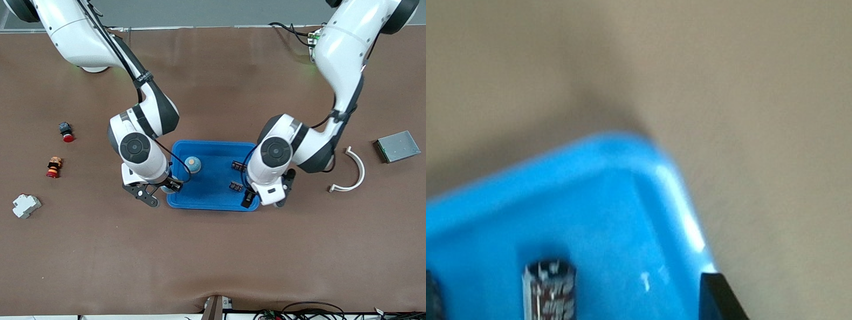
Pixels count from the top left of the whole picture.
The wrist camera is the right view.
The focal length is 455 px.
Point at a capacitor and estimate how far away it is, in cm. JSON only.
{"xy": [552, 309], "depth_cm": 24.7}
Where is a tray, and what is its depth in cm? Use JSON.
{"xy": [614, 191], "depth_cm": 26.1}
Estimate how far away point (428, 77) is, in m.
0.248
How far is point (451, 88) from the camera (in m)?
0.250
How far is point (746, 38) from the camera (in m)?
0.246
